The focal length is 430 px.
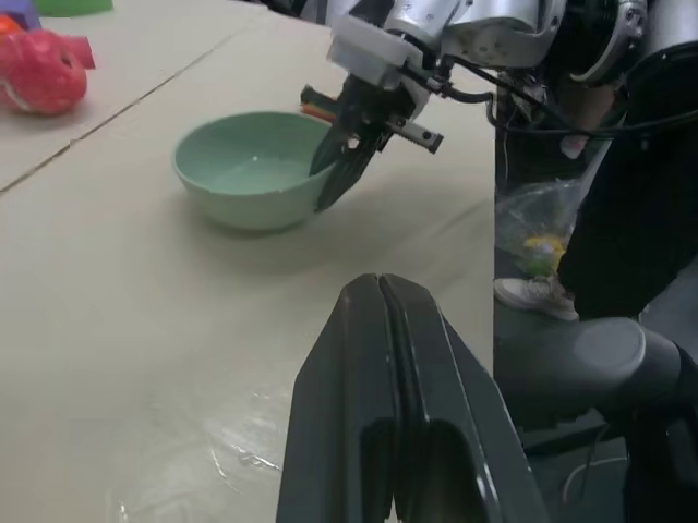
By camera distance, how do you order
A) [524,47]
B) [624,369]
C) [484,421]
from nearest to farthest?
[484,421] < [524,47] < [624,369]

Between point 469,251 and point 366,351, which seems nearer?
point 366,351

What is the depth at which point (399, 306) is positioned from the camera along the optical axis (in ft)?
0.24

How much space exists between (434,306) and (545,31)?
287mm

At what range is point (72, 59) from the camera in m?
0.43

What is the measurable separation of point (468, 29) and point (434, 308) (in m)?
0.27

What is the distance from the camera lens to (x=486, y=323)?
321 millimetres

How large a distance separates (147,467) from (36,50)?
41.0 cm

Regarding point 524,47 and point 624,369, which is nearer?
point 524,47

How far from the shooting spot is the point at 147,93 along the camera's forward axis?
49.2 cm

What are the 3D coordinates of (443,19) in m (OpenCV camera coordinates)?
(0.063, -0.161, 0.282)

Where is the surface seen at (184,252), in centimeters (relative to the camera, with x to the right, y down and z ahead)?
(-12.5, -0.8, 33.1)

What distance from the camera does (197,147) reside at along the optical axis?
1.189 feet

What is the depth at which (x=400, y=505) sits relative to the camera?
64 mm

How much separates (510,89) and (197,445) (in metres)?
0.34

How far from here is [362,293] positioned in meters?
0.08

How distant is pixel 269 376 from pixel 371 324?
21.7 cm

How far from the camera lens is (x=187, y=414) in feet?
0.82

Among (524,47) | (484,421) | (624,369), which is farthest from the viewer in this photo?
(624,369)

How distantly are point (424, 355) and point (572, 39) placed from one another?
0.33 meters

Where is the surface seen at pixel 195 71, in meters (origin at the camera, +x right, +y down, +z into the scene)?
(-0.194, -0.245, 0.548)

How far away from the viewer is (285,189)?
311 mm
